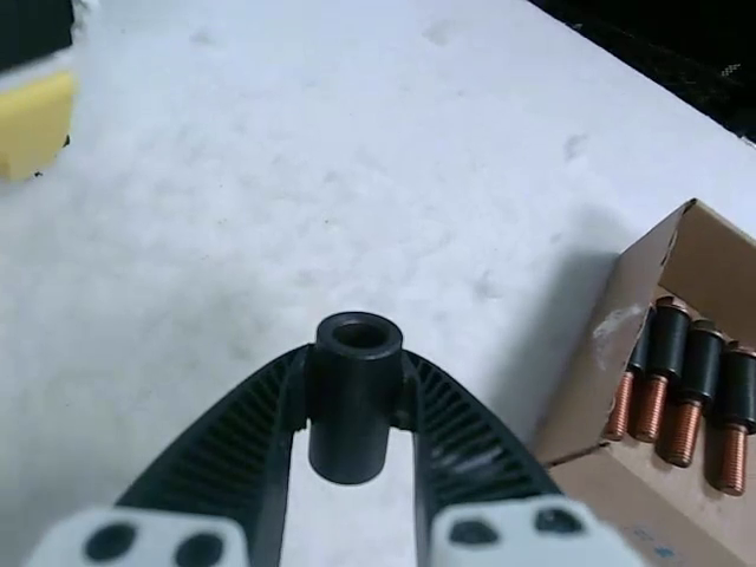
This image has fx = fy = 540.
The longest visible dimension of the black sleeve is 1.6 inches.
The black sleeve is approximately 0.9 inches in width.
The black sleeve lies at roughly 4.6 inches from the camera.
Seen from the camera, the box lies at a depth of 7.9 inches.
